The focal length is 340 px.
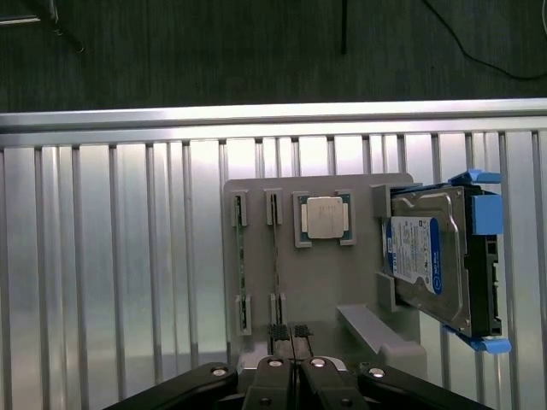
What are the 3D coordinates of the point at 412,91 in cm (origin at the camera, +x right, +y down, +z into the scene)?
(53.3, -44.8, 127.6)

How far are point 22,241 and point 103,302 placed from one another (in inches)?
4.31

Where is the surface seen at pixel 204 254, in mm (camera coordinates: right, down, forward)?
(-74, 49, 366)

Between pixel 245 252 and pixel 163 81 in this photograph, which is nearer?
pixel 245 252

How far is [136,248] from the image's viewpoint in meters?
0.363

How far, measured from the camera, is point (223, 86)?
123.1cm

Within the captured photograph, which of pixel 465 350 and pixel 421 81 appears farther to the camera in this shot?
pixel 421 81

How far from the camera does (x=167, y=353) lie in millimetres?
362

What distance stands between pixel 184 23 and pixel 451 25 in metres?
1.032

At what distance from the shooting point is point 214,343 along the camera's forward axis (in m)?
0.363

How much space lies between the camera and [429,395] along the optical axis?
8.9cm

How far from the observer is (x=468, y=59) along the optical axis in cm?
129.9

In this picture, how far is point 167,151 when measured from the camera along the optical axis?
36.9cm

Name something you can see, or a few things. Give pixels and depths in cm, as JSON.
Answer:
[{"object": "processor", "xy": [324, 218], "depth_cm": 35.1}, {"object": "ram", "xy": [275, 257], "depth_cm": 35.8}, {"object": "grey tray", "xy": [342, 273], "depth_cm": 36.4}]

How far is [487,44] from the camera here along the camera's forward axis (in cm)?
130.7

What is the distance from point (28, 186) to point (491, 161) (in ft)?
1.700

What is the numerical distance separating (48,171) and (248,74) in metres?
1.002

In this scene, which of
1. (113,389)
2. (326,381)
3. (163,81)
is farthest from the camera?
(163,81)
